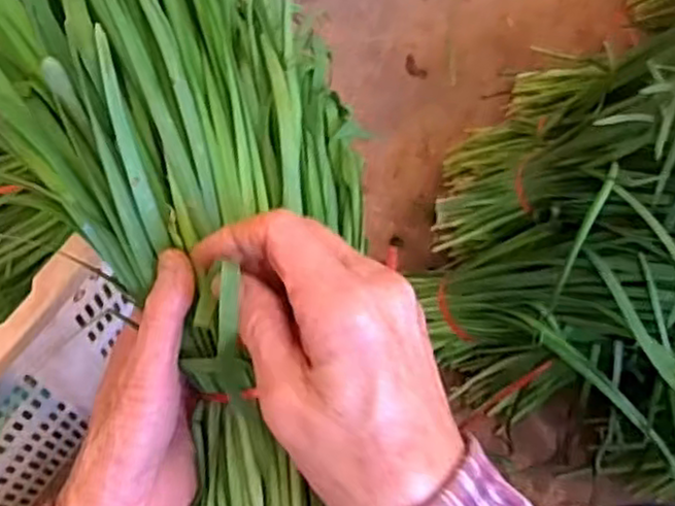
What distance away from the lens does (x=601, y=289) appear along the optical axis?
63.8 cm

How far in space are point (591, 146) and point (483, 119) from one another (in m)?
0.32

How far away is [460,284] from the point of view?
29.69 inches

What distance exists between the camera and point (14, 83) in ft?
1.10

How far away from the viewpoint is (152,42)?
32.3 cm

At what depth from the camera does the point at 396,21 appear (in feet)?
3.45

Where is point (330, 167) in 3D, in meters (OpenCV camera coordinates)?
(-0.005, -0.046, 0.377)

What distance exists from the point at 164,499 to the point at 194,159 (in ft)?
0.51

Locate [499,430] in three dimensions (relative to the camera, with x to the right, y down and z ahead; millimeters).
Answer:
(169, 184, 825)

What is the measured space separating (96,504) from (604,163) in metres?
0.50

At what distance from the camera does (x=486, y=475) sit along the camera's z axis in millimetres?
268

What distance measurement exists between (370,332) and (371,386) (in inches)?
0.71

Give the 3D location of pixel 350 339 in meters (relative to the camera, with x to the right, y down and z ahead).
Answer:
(0.004, 0.028, 0.253)

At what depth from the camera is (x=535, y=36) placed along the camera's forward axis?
104.4 cm

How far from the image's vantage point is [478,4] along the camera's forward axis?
3.488 ft

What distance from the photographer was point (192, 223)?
32.6 cm
